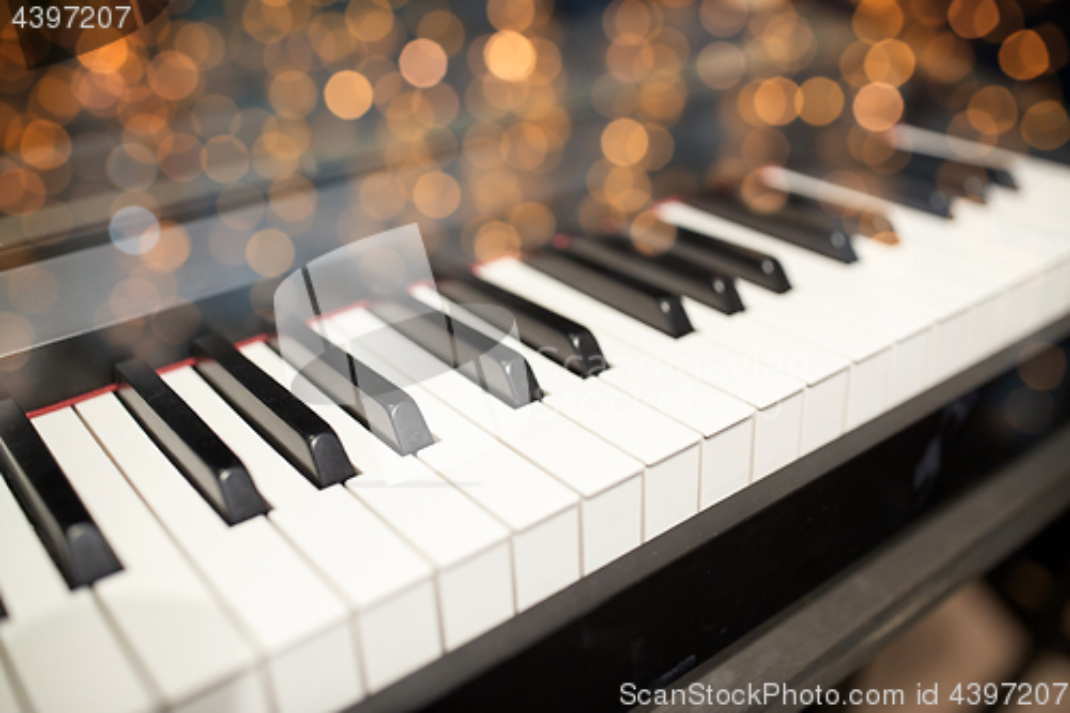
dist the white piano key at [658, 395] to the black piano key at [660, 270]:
0.094m
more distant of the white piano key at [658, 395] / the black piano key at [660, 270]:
The black piano key
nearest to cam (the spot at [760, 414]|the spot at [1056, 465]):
The spot at [760, 414]
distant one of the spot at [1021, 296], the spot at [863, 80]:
The spot at [863, 80]
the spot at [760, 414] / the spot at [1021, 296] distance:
0.154m
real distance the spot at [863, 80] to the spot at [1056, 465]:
0.208m
